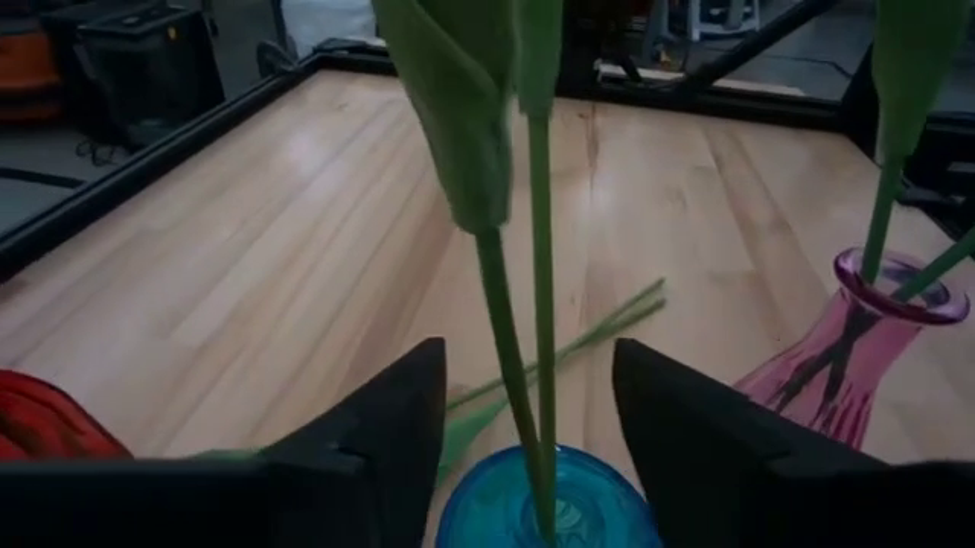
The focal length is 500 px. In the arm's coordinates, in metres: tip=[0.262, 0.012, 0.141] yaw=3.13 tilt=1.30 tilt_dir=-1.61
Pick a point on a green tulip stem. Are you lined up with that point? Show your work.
Green tulip stem: at (489, 238)
Where the gripper would land if lowered vertically: below the image
Offset right in the image ≈ -0.013 m
Offset up in the image ≈ -0.002 m
Image right, in the arm's axes = (cos(yaw), sin(yaw)) = (cos(3.13), sin(3.13)) = (-1.000, 0.012)
Image up, in the arm's axes = (-sin(yaw), cos(yaw)) = (-0.012, -1.000)
Move = offset right · image right + offset up · image up = -0.013 · (-1.000, 0.012) + (-0.002) · (-0.012, -1.000) = (0.013, 0.002) m
Target = tip + move = (0.262, 0.012) + (0.013, 0.002) = (0.275, 0.014) m
Distance to move = √(0.013² + 0.002²) = 0.013 m
Lined up (within 0.02 m)? 0.013 < 0.02, so yes
